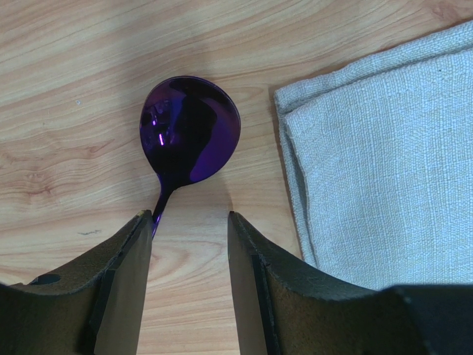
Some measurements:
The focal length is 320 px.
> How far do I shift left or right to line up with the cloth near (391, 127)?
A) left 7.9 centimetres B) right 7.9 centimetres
B
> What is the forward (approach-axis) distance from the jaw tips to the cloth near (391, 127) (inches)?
0.6 inches
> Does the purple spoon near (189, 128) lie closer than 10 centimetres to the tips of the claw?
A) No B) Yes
B
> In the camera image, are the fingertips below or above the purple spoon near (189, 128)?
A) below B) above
A
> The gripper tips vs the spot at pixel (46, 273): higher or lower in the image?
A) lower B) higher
B
